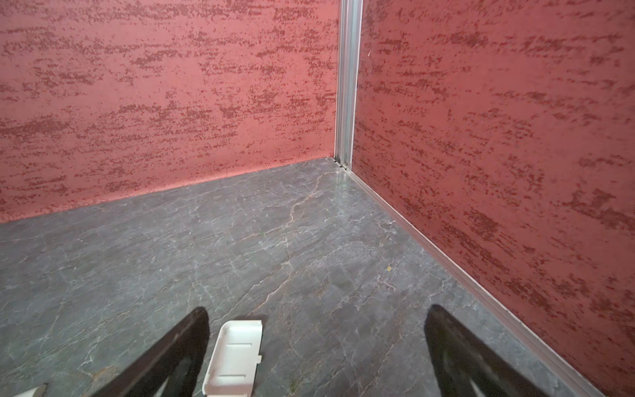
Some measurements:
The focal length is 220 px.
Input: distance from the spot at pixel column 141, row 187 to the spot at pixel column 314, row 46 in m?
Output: About 0.426 m apart.
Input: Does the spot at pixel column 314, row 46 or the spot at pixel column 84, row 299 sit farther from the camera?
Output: That's the spot at pixel column 314, row 46.
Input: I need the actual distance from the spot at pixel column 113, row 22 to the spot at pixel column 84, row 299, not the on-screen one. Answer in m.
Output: 0.346 m or so.
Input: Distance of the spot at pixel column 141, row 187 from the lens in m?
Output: It's 0.436 m away.
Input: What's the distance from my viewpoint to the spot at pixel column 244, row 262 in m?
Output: 0.283 m, roughly.
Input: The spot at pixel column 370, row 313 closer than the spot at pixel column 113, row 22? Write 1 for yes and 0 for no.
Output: 1
